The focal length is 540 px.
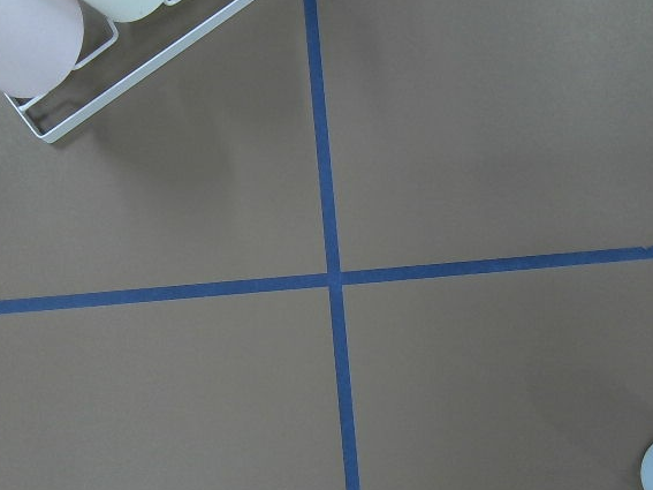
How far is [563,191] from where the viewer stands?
1.344ft

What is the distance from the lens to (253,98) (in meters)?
0.410

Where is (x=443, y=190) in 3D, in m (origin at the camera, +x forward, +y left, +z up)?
(0.407, -0.088, 0.041)

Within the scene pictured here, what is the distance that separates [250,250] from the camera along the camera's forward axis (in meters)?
0.398

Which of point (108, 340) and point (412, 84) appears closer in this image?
point (108, 340)

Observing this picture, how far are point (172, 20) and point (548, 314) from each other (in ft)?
1.182

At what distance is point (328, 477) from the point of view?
0.383 m

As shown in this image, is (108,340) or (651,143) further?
(651,143)

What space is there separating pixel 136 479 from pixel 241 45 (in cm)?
33.1

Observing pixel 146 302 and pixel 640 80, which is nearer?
pixel 146 302

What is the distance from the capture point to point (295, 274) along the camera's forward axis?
0.397 m

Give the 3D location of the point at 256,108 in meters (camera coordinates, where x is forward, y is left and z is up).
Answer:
(0.409, 0.054, 0.103)

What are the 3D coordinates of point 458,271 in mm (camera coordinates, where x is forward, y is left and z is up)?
(401, -99, -20)

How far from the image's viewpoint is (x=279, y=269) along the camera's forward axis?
39.7 centimetres

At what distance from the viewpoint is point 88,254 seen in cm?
39.4

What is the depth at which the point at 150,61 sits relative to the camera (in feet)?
1.309

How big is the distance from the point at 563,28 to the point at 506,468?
0.337 meters

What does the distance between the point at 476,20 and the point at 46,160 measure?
0.346 m

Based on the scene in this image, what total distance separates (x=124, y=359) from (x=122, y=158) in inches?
5.88

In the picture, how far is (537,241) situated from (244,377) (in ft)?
0.787

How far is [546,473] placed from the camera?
1.273ft
